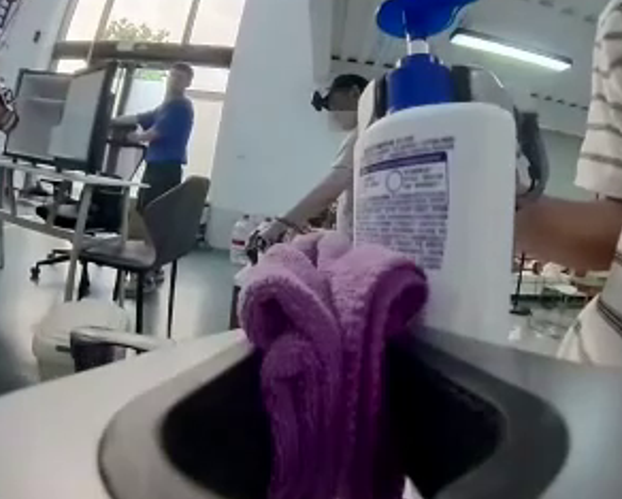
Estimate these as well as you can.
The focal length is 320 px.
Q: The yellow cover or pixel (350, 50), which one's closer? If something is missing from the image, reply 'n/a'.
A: n/a
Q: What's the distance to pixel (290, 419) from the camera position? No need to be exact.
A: Around 0.1 m.
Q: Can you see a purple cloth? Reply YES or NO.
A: YES.
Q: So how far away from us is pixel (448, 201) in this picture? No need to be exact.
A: Around 0.1 m.
